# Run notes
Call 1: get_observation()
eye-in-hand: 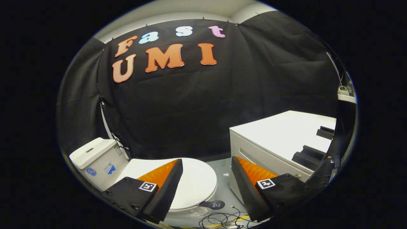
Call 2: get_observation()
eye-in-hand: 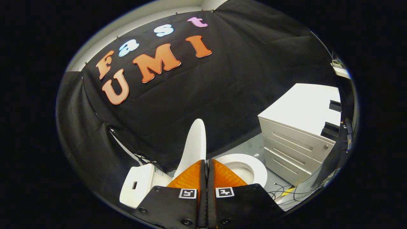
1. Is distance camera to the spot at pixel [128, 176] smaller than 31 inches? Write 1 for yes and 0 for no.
1
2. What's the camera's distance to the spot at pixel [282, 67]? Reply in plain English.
The spot at pixel [282, 67] appears at a camera distance of 34.2 inches.
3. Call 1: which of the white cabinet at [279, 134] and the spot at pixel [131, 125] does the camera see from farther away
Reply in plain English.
Of the white cabinet at [279, 134] and the spot at pixel [131, 125], the one with the larger depth is the spot at pixel [131, 125].
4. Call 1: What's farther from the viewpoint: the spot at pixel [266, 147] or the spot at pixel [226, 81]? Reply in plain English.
Between the spot at pixel [266, 147] and the spot at pixel [226, 81], the object deeper in the scene is the spot at pixel [226, 81].
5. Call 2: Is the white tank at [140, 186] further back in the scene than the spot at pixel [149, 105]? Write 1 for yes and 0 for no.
0
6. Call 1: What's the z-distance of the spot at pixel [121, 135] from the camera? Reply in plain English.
Seen from the camera, the spot at pixel [121, 135] lies at a depth of 38.5 inches.
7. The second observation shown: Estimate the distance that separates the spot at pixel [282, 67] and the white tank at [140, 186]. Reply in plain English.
Measured in 3D, the distance from the spot at pixel [282, 67] to the white tank at [140, 186] is 68.6 inches.
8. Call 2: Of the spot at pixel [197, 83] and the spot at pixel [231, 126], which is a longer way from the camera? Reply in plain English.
As for the spot at pixel [197, 83] and the spot at pixel [231, 126], the farther away is the spot at pixel [231, 126].
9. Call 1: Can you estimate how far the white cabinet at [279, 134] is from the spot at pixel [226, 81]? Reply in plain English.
distance from the spot at pixel [226, 81] to the white cabinet at [279, 134] is roughly 34.7 inches
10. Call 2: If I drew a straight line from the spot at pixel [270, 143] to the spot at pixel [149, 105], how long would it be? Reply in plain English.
The distance separating the spot at pixel [270, 143] and the spot at pixel [149, 105] is roughly 41.2 inches.
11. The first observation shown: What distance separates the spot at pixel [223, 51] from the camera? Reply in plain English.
The camera depth at the spot at pixel [223, 51] is 36.6 inches.
